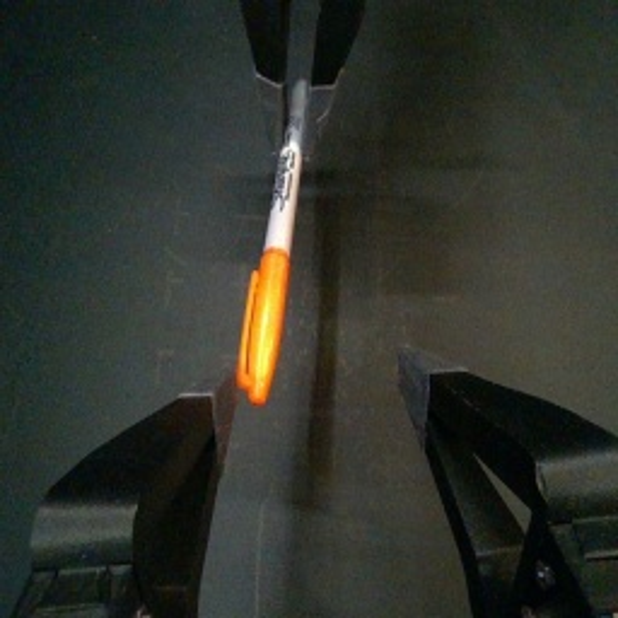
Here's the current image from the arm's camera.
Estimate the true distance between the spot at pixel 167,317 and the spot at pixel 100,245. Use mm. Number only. 69
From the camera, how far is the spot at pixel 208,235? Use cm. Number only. 26.6
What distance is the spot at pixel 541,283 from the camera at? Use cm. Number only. 24.7
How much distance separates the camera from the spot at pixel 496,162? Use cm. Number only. 27.1
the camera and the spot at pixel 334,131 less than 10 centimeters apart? no
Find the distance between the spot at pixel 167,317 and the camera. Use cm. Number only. 25.2
